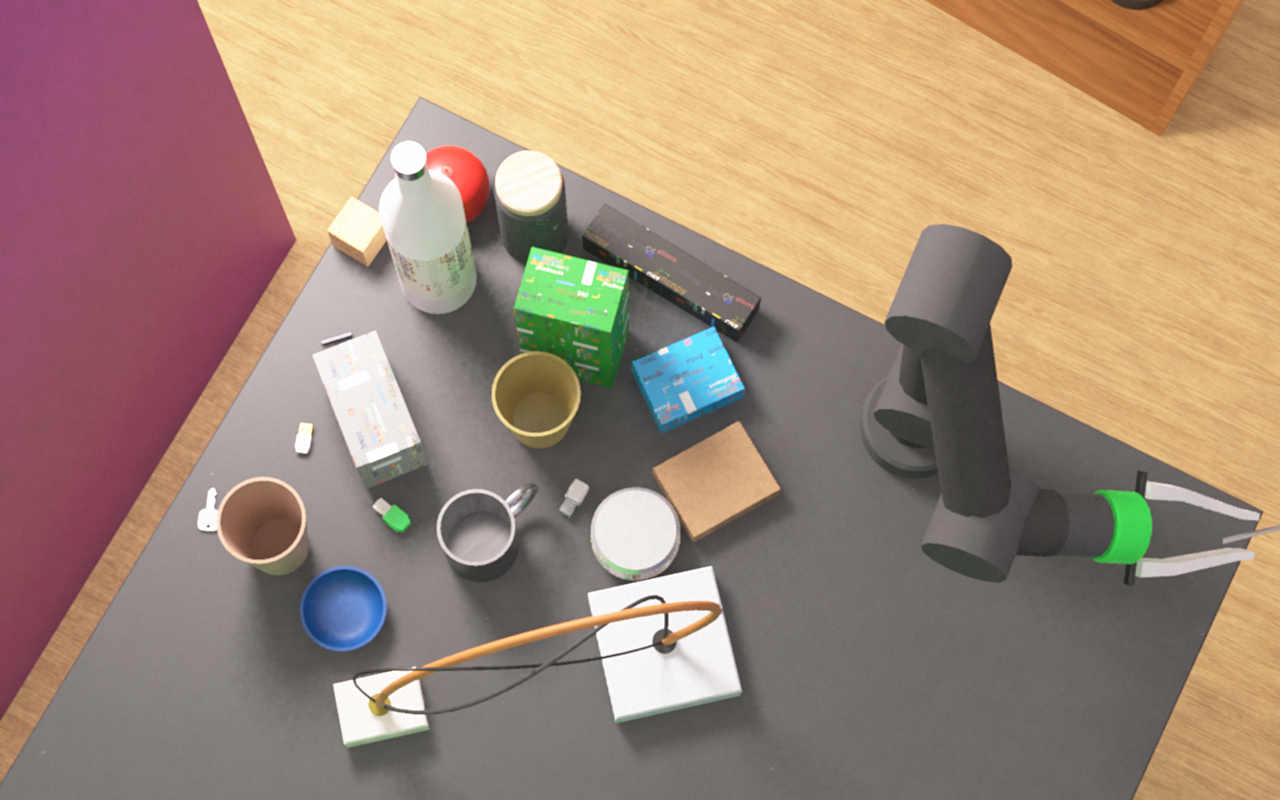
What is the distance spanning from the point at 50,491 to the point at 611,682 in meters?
0.909

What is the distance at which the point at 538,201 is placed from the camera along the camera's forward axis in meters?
2.005

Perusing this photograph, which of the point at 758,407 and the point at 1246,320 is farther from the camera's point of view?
the point at 1246,320

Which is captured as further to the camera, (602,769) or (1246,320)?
(1246,320)

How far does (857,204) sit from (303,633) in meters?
1.255

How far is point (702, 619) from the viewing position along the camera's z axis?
191.3 cm

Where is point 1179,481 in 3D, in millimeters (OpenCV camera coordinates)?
(525, 79, 2076)

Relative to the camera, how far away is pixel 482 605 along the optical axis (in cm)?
203.7

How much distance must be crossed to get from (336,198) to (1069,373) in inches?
41.26

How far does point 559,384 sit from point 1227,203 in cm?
132.7

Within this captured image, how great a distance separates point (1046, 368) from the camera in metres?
2.926

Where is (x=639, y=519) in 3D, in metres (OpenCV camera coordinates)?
(0.000, 0.114, 2.027)

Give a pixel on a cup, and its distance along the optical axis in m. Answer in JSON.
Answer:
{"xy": [536, 398], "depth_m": 2.094}

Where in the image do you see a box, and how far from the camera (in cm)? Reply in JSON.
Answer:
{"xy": [671, 272], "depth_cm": 209.7}

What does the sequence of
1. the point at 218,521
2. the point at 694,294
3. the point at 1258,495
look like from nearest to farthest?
1. the point at 218,521
2. the point at 694,294
3. the point at 1258,495

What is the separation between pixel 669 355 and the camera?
2081 millimetres

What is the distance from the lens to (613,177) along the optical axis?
3.006 metres

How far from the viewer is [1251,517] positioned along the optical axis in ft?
6.430

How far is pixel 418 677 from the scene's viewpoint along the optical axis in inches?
73.04
